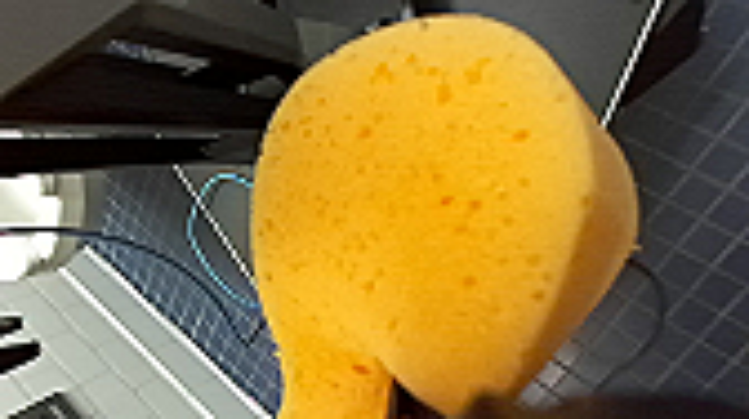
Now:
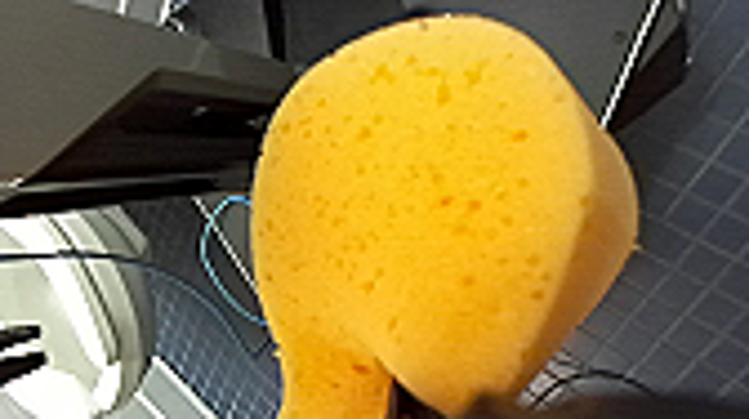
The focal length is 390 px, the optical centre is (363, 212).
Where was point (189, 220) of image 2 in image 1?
[177, 196]
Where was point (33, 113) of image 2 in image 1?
out of view
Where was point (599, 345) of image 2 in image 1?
[597, 329]
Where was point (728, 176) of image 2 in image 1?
[737, 155]
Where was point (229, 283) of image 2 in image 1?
[217, 262]
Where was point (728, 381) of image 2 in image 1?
[728, 366]
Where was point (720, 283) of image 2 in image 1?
[723, 265]
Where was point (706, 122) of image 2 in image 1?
[716, 98]
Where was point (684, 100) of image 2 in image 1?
[694, 75]
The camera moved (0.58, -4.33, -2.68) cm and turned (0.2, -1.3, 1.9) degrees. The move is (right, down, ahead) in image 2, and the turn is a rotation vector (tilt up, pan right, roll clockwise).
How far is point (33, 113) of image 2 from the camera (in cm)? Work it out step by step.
Match in image 1: out of view, so can't triangulate
Estimated depth: about 14.6 cm
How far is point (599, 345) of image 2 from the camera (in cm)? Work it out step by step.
Match in image 1: (597, 329)
Lens distortion: small
With the camera's turn undone = (597, 329) rotated by (-0.2, 1.3, -1.9) degrees = (613, 324)
Disparity in y = 324 - 345 = -21 px
Pixels from centre = 324 - 212 = 112 px
Depth = (focal length * move down - pixels from centre * move ahead) / disparity = (390 * (-4.33) - 112 * (-2.68)) / (-21) = (-1688.7 - (-300.16)) / (-21) = -1388.54 / (-21) = 66.1 cm
